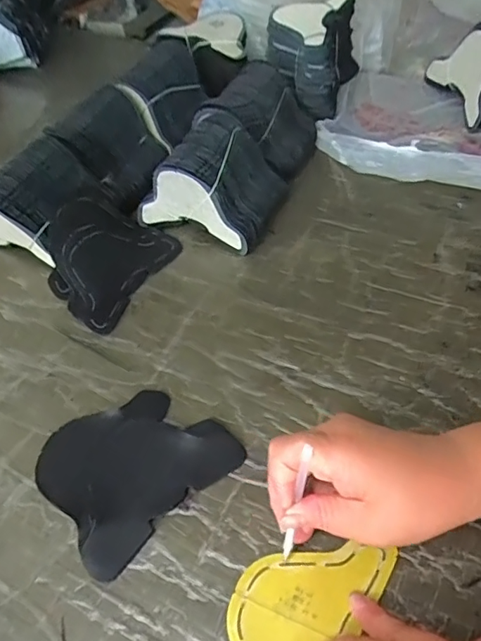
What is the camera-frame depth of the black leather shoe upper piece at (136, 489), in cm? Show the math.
Edge pixels: (84, 568), (234, 434)
Real size across the line of sight ≈ 15.8 cm
Size in pixels = √((234 - 84)² + (568 - 434)²) = 201 px
Focal length ≈ 510 px
Distance from the camera = focal length · real size / size in pixels = 510 · 15.8 / 201 = 40.1 cm
